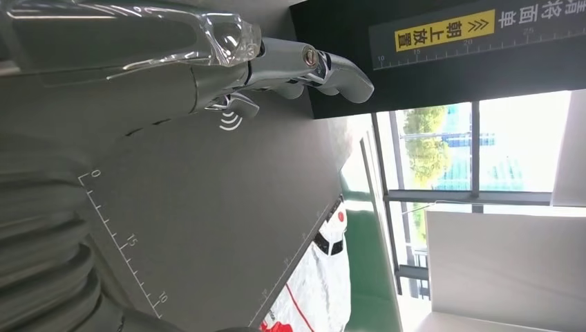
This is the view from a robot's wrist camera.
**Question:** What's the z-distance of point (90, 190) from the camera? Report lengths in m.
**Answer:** 0.152 metres

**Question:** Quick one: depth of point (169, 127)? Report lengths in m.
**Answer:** 0.200 metres

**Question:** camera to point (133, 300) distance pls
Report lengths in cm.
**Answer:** 17.1 centimetres

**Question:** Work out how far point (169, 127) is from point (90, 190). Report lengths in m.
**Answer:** 0.066 metres

